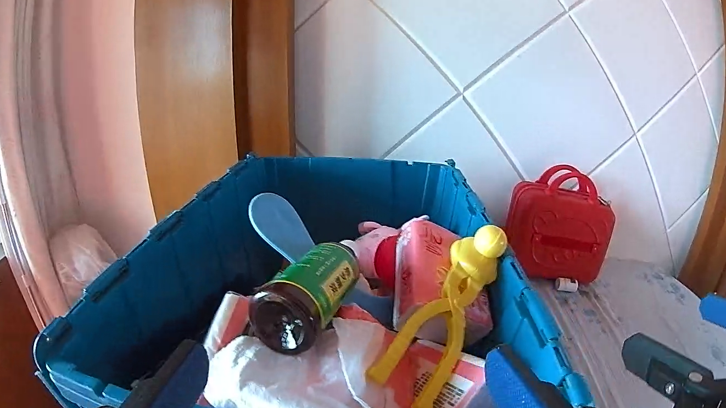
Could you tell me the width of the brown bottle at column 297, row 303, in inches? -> About 1.8 inches
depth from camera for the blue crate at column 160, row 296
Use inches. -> About 13.1 inches
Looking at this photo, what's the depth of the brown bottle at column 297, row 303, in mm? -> About 208 millimetres
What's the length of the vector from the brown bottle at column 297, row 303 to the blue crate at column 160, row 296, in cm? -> About 21.7 centimetres
